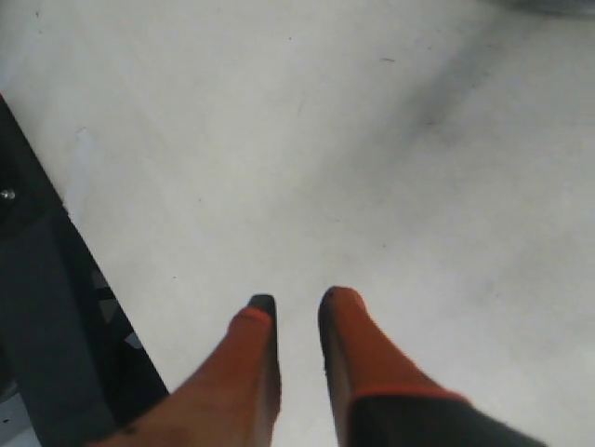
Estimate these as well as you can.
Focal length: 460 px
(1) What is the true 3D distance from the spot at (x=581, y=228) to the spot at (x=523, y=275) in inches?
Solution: 1.2
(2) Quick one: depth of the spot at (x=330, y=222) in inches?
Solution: 9.6
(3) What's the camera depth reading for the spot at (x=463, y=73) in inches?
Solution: 8.5
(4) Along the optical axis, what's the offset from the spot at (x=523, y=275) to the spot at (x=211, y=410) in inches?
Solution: -5.4
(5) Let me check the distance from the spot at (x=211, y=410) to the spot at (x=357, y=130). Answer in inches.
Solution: 7.4
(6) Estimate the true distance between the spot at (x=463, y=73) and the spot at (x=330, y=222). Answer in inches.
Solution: 3.8
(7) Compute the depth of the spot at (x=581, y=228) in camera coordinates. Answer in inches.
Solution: 7.7
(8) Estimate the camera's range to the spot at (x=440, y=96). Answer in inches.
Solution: 8.7
